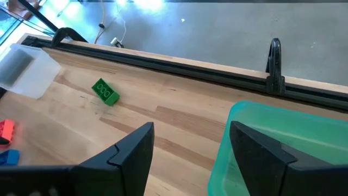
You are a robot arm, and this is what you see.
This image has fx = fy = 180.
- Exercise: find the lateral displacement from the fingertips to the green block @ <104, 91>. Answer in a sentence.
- Taken left-right from the claw, the green block @ <104, 91> is located 16.7cm left.
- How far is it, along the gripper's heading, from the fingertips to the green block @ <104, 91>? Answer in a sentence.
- The gripper's remaining advance to be level with the green block @ <104, 91> is 26.4cm.
